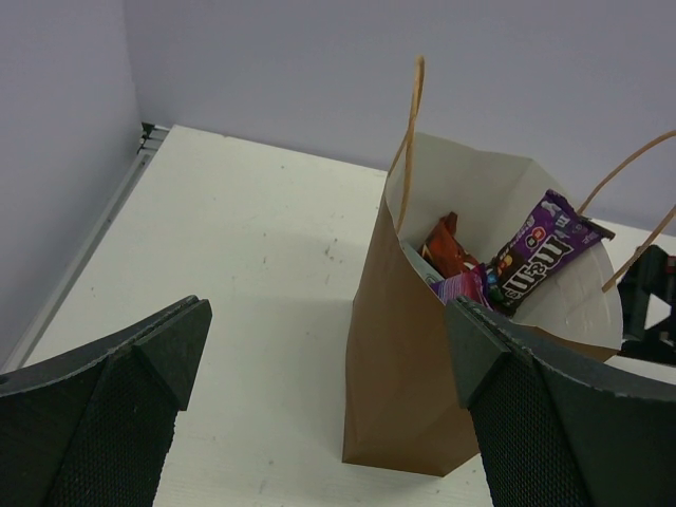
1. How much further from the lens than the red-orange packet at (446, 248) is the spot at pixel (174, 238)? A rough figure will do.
About 6 inches.
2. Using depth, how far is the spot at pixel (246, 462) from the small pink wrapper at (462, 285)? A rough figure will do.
Approximately 11 inches.
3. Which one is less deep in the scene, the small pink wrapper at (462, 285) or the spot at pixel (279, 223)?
The small pink wrapper at (462, 285), it seems.
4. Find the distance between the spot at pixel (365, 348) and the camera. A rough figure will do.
It's about 14 inches away.
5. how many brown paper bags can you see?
just one
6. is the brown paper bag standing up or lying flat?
standing upright
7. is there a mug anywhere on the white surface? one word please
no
